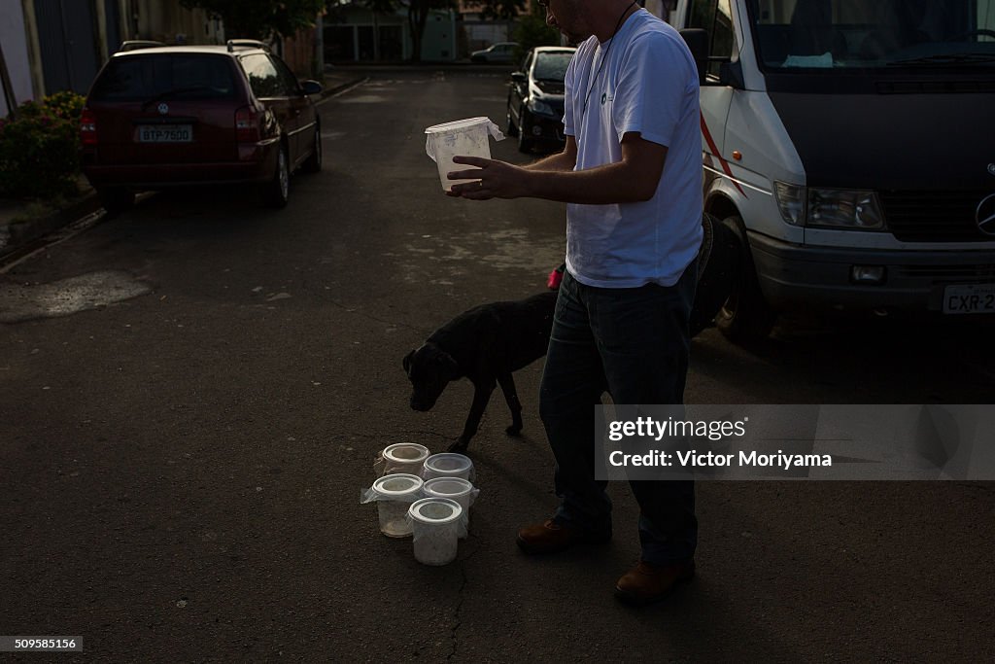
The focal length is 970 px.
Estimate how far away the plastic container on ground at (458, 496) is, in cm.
371.5
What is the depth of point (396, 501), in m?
3.705
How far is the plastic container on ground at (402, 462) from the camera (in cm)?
409.0
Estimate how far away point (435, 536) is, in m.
3.480
